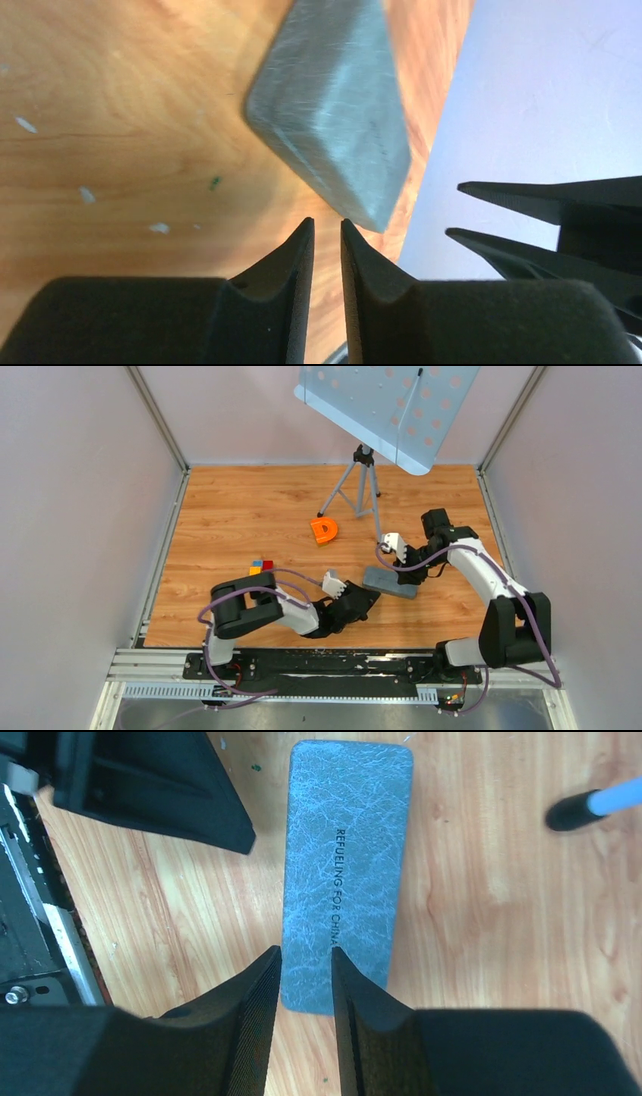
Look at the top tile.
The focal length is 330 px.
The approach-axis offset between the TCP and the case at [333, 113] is 12 millimetres.
